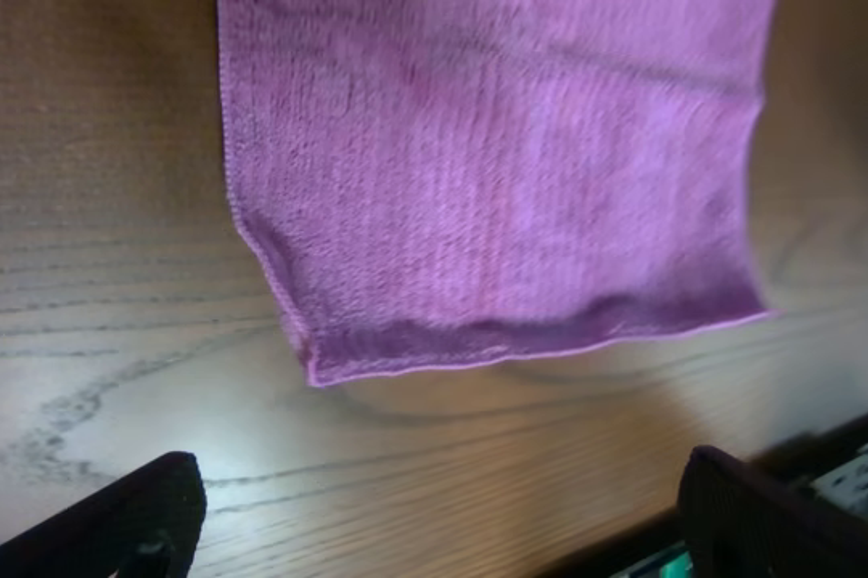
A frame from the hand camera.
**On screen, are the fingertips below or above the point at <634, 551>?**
above

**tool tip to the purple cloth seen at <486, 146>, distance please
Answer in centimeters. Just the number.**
18.3

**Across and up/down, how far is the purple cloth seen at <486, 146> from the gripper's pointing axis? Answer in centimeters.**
2.6 right, 2.5 up

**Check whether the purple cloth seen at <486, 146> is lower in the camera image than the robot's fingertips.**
no

